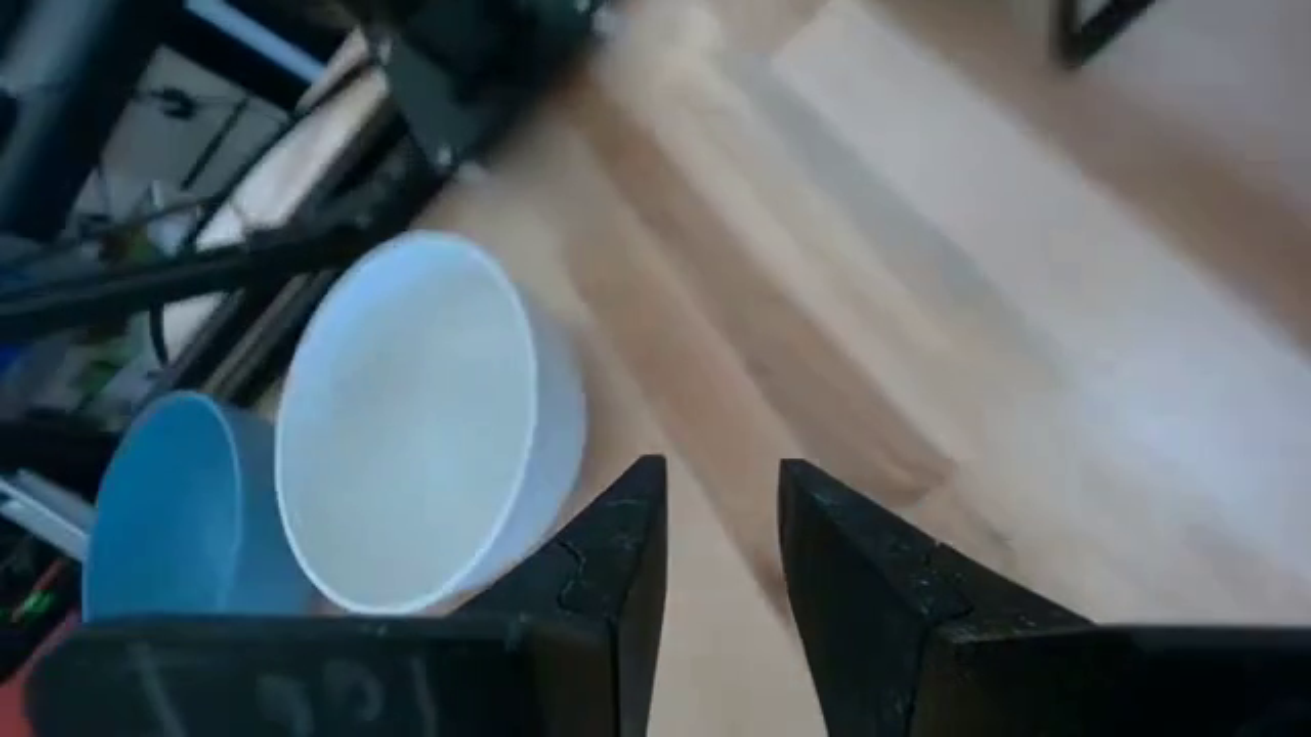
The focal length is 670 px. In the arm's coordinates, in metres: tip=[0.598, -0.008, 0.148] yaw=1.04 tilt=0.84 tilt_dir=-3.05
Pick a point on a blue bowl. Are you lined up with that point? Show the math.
Blue bowl: pixel (189, 555)
Where the gripper would land if it went straight down: (927, 531)
Offset right in the image ≈ -0.419 m
Offset up in the image ≈ -0.008 m
Image right, in the arm's axes = (cos(yaw), sin(yaw)) = (cos(1.04), sin(1.04)) = (0.506, 0.862)
Image up, in the arm's axes = (-sin(yaw), cos(yaw)) = (-0.862, 0.506)
Move = offset right × image right + offset up × image up = -0.419 × (0.506, 0.862) + (-0.008) × (-0.862, 0.506) = (-0.205, -0.365) m
Goal = tip + move = (0.598, -0.008) + (-0.205, -0.365) = (0.393, -0.373) m
Distance to move = √((-0.205)² + (-0.365)²) = 0.419 m
Lined up (within 0.02 m)? 0.419 ≥ 0.02, so no
